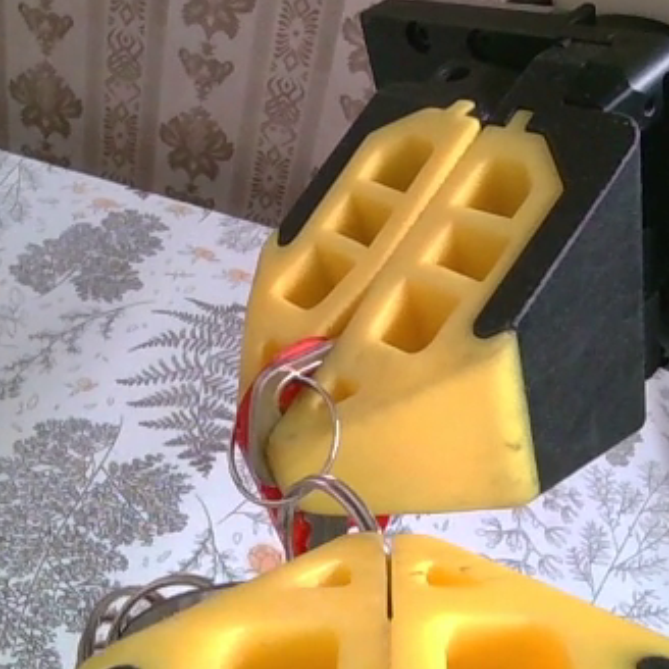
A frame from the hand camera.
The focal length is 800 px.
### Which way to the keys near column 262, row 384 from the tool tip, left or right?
Left

